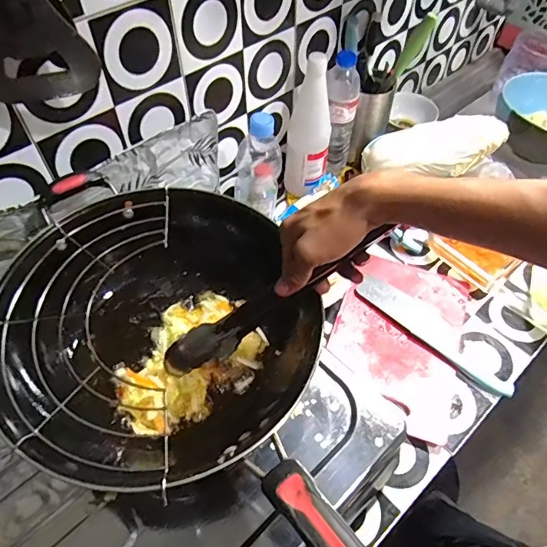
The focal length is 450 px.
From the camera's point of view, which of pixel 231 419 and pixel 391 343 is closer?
pixel 231 419

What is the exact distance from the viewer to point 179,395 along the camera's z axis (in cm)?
45.6

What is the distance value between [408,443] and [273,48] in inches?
22.36

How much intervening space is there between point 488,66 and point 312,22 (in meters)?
0.591

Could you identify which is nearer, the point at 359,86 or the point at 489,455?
the point at 359,86

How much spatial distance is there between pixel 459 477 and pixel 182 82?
1302mm

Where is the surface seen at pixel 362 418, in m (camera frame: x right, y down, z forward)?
(0.096, 0.157, 0.493)

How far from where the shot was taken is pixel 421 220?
340 mm

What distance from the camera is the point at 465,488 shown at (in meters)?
1.307

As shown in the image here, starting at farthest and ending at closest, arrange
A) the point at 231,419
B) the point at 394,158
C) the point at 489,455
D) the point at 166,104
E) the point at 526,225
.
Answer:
the point at 489,455, the point at 394,158, the point at 166,104, the point at 231,419, the point at 526,225

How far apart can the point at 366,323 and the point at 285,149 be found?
1.061 ft

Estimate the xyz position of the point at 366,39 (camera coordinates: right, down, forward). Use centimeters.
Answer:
(15.1, -37.8, 73.5)

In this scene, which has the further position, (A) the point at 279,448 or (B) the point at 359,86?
(B) the point at 359,86

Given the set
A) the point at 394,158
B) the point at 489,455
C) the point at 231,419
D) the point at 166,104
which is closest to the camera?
the point at 231,419

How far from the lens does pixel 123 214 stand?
0.513m

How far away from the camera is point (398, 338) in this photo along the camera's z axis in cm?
67.4

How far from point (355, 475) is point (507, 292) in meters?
0.388

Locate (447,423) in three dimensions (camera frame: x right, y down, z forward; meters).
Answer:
(0.231, 0.199, 0.602)

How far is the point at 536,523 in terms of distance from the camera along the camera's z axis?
1244mm

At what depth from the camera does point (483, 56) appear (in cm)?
104.1

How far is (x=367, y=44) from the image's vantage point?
0.742 metres

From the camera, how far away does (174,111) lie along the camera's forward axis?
0.587 metres

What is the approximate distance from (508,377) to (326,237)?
43.6 cm
